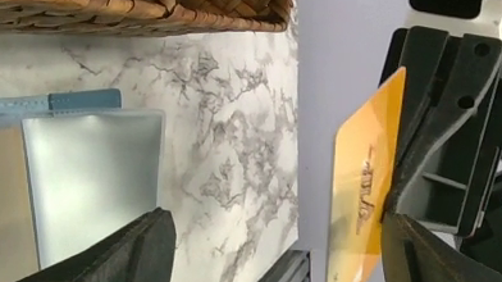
claw tip to the gold credit card distance = 4.7 cm
